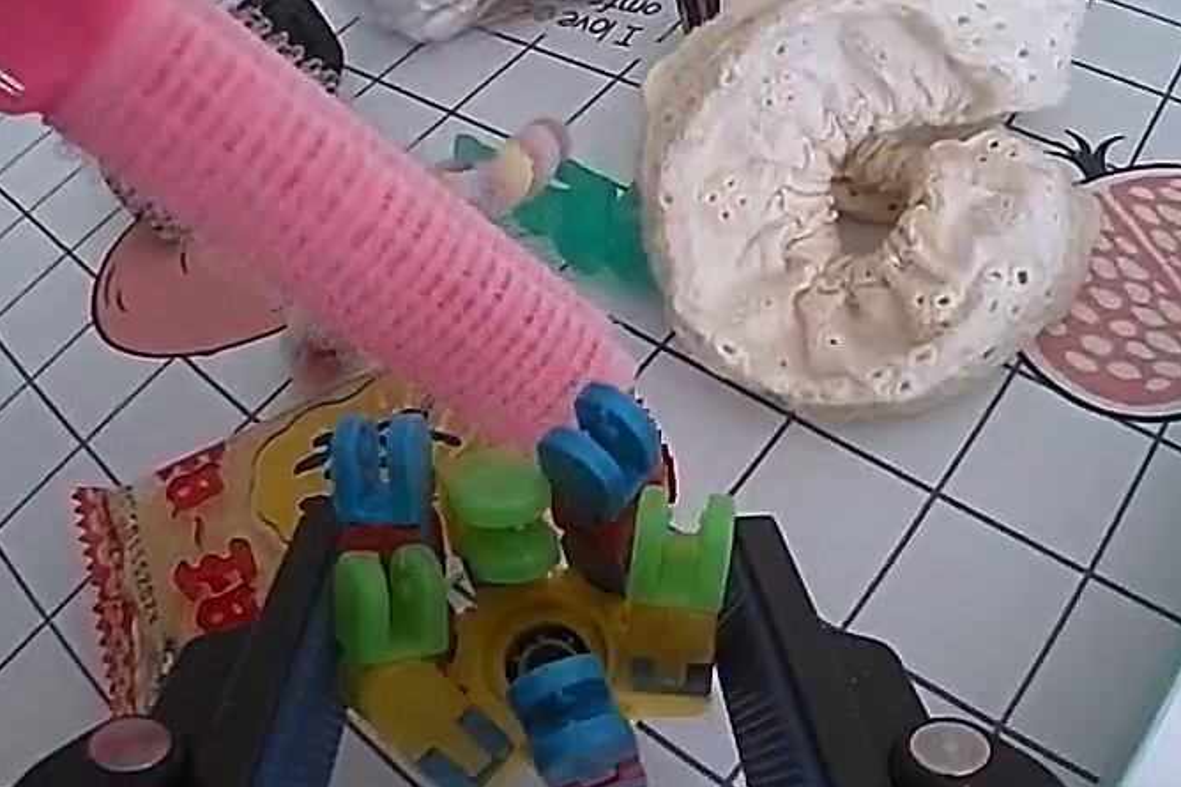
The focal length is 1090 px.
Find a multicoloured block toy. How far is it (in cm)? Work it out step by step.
Pixel: (510, 616)
Opposite edges: (333, 600), (722, 600)
Apparent size = 722 - 333 = 389 px
Real size ≈ 3.7 cm
Depth = focal length * real size / apparent size = 1090 * 3.7 / 389 = 10.4 cm
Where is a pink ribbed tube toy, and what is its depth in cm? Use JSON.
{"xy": [98, 41], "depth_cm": 10.8}
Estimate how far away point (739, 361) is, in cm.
17.7
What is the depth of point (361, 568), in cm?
10.2
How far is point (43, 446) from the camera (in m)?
0.218
